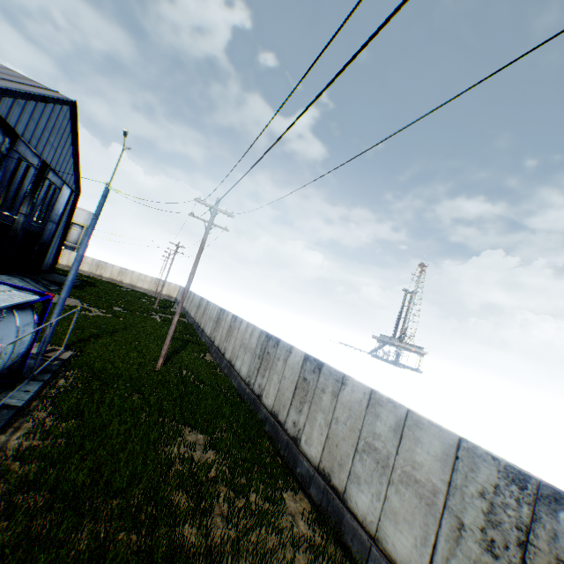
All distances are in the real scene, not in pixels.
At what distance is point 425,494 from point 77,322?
21246 millimetres

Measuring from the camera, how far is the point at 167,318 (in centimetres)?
3300

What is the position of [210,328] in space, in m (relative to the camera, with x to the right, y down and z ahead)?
(-6.54, 4.21, 25.67)

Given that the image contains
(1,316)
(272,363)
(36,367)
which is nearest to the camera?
(1,316)

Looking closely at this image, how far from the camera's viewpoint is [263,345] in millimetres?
14672

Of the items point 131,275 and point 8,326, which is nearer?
point 8,326

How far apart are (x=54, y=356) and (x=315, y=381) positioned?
35.7 ft

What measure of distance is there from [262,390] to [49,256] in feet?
117

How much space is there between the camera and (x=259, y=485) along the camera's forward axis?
25.7ft

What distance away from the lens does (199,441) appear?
9609 mm

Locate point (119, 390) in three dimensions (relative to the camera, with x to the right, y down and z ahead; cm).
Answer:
(-618, 414, 1073)

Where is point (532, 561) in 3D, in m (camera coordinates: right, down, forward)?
(3.68, 4.11, 4.14)

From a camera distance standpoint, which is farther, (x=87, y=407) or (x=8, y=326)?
(x=87, y=407)

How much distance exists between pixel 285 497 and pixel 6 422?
7.76 meters

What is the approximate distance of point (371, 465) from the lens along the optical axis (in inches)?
273

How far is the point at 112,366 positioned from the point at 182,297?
4.45 m

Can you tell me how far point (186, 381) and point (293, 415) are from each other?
21.4 ft

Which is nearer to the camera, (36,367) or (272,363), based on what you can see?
(36,367)

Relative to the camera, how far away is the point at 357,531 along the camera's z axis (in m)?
6.66

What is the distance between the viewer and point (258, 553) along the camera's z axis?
585cm

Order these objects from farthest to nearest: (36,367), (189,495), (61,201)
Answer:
(61,201)
(36,367)
(189,495)

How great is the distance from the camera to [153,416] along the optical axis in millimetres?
9719

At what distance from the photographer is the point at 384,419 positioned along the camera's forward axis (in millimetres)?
7043
